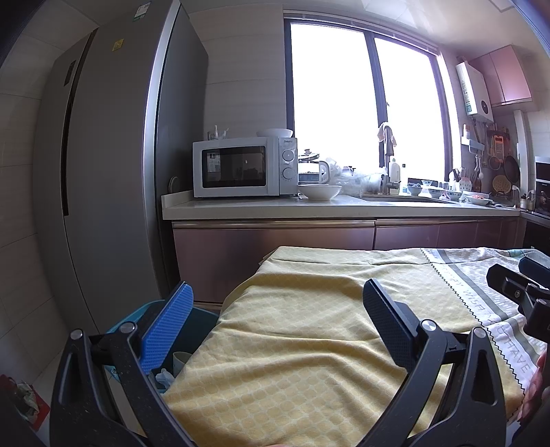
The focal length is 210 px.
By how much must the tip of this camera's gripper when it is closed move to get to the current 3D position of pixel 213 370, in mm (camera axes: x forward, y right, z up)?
(26, -60, -104)

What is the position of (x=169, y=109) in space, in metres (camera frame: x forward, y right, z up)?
(0.674, -0.427, 0.448)

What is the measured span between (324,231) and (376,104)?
117.5cm

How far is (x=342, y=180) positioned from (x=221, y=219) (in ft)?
2.524

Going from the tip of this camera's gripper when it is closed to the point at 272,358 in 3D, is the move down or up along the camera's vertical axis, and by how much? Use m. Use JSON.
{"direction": "down", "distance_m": 0.101}

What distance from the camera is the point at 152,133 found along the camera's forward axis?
577mm

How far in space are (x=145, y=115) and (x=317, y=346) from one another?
0.738 meters

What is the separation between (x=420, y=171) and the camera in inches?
53.59

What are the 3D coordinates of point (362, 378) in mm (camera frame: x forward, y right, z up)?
(144, 79, -145)

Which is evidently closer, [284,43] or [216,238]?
[216,238]

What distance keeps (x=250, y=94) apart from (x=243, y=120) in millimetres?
183

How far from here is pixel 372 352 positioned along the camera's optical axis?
0.175m

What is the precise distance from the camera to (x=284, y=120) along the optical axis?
1.156 metres

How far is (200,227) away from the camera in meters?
0.678

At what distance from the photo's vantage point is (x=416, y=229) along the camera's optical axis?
2.289 ft

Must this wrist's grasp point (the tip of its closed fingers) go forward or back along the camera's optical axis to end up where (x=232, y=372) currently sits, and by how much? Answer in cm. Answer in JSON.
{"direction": "forward", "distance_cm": 2.6}

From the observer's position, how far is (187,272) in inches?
28.24

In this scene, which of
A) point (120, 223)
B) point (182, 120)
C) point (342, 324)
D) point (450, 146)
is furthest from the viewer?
point (450, 146)

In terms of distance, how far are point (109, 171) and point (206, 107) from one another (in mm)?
784

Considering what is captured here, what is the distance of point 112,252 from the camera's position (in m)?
0.598

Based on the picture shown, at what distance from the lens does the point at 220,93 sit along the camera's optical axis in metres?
1.090

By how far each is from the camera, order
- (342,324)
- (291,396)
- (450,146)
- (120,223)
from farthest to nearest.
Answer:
(450,146) → (120,223) → (342,324) → (291,396)

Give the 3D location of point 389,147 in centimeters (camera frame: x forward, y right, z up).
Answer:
(92.4, 57.3, 38.1)

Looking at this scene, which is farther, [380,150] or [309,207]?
[380,150]

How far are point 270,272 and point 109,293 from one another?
0.773 m

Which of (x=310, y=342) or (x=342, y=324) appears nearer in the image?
(x=310, y=342)

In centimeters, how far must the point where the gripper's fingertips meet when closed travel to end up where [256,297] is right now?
18.6
